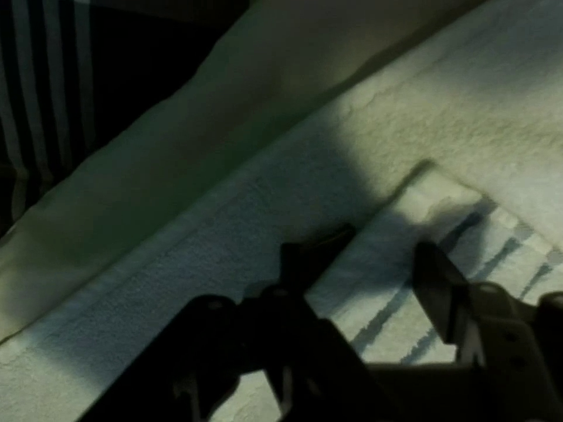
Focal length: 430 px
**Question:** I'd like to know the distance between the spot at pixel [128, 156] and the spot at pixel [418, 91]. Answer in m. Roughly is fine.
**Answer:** About 0.11 m.

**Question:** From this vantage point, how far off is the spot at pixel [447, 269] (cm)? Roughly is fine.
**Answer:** The spot at pixel [447, 269] sits about 14 cm away.

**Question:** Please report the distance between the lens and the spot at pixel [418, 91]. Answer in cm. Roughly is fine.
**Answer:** About 16 cm.

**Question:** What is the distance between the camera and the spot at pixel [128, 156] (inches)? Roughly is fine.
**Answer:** Approximately 7 in.

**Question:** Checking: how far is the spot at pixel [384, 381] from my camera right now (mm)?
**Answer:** The spot at pixel [384, 381] sits about 91 mm away.

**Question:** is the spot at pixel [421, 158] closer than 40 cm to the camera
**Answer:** Yes

